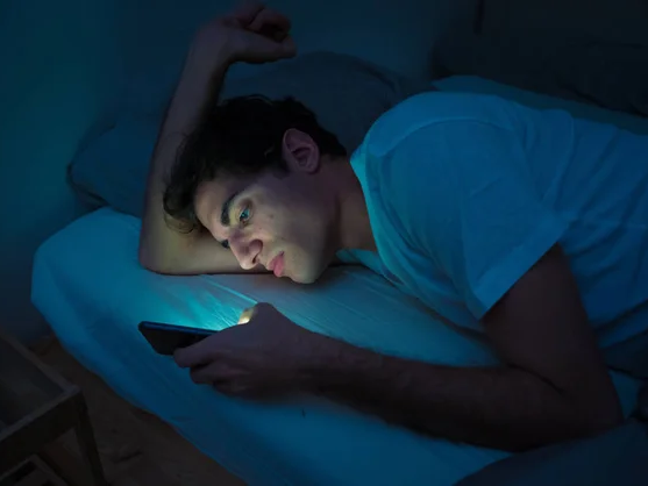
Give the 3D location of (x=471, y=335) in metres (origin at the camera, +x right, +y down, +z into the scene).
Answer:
(0.24, 0.15, 1.05)

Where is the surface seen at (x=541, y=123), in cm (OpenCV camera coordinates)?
(33, -18, 95)

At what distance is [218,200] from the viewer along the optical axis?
1.02 meters

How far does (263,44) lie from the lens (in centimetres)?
116

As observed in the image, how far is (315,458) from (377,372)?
0.15m

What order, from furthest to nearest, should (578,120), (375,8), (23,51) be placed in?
1. (375,8)
2. (23,51)
3. (578,120)

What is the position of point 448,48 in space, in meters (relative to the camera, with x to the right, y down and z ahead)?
(0.39, -0.61, 2.01)

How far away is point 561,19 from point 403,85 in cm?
106

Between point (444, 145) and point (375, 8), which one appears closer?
point (444, 145)

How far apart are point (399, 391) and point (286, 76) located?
85cm

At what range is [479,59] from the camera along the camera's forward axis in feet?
6.23

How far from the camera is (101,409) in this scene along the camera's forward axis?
137cm

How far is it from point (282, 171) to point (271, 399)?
36 cm

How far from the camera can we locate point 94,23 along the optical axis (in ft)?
4.24

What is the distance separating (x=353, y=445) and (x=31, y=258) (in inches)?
35.0

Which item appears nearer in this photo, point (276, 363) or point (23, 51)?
point (276, 363)

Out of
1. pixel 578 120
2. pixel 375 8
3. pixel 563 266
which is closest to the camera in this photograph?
pixel 563 266

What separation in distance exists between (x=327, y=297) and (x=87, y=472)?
1.69 ft

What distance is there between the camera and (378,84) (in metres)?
1.47

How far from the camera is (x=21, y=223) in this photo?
134cm

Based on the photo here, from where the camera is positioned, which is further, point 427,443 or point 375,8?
point 375,8

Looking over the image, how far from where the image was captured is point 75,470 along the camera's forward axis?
1.18m

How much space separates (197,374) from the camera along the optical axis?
0.94 m
